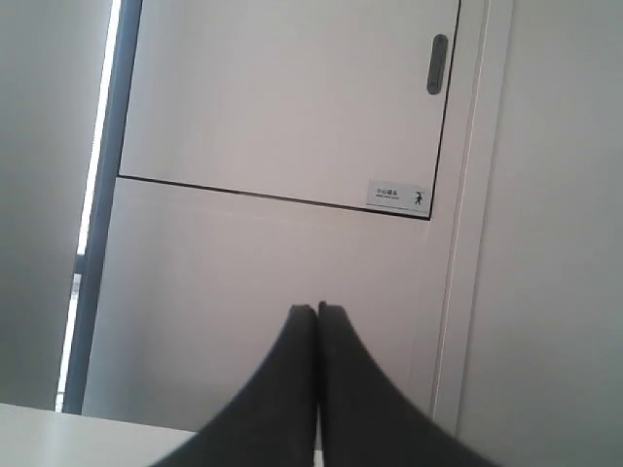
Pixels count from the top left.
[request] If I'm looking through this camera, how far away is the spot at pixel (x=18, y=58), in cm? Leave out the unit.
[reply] 114.9
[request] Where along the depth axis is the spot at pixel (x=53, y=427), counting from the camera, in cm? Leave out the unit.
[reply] 70.5
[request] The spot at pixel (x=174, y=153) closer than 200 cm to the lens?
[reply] yes
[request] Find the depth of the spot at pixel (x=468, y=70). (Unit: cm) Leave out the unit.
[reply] 112.2
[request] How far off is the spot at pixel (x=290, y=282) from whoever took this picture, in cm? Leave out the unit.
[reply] 114.2
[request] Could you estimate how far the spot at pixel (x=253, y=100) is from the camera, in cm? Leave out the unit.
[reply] 117.0
